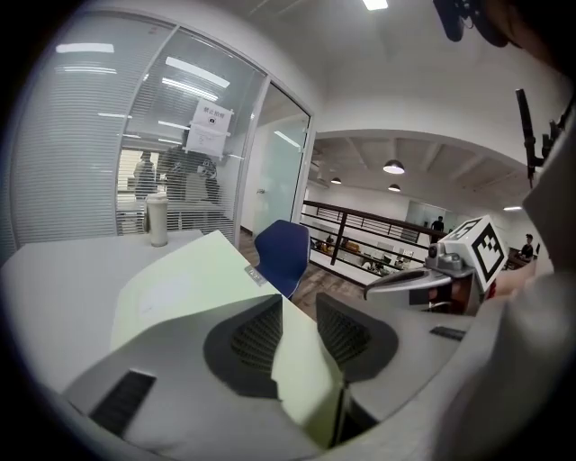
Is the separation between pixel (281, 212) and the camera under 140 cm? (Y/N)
N

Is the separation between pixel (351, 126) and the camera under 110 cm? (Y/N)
N

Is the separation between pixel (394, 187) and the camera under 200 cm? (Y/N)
N

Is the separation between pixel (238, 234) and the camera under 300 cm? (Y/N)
Y

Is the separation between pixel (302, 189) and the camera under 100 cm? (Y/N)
N

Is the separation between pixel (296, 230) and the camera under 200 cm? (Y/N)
Y

